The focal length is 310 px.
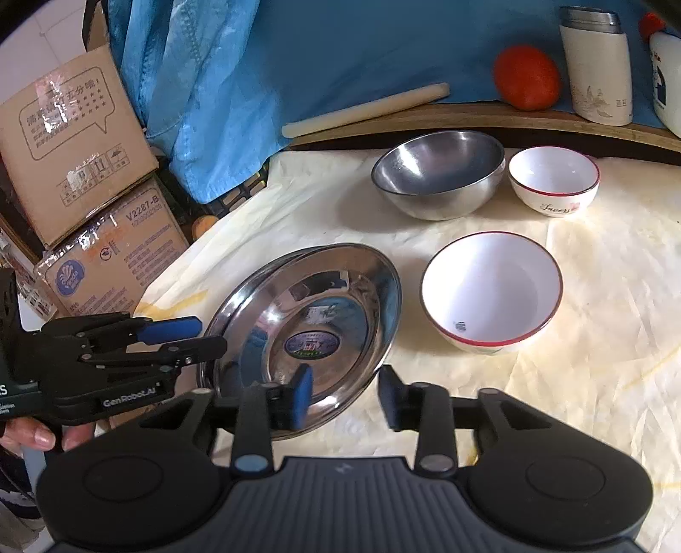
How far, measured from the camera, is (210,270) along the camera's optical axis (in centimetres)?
35.5

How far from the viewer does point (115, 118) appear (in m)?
0.244

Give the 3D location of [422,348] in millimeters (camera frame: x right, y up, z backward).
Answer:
(51, -36, -198)

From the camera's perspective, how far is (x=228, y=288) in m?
0.319

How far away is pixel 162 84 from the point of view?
23.2 centimetres

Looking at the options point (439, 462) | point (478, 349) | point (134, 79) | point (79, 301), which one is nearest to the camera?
point (439, 462)

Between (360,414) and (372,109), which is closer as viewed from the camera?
(360,414)

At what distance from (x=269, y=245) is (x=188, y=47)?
242 mm

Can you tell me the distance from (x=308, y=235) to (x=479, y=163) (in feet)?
0.631

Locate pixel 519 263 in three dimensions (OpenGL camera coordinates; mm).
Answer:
(116, 20, -184)

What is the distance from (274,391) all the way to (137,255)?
36.4 cm

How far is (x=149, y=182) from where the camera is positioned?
0.343m

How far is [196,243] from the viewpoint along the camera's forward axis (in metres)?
0.377

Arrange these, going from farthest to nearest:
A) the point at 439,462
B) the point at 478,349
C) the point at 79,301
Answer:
the point at 79,301
the point at 478,349
the point at 439,462

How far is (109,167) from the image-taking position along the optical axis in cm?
26.0

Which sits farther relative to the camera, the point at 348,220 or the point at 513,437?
the point at 348,220

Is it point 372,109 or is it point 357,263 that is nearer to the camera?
point 357,263

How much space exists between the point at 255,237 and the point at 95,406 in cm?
28.5

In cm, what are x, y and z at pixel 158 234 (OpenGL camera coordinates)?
(-24.9, 8.0, -36.5)

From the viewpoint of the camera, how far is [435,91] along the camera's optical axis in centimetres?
29.9

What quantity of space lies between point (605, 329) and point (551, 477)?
0.161 meters

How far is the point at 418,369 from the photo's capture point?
0.190m

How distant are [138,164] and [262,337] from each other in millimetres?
265
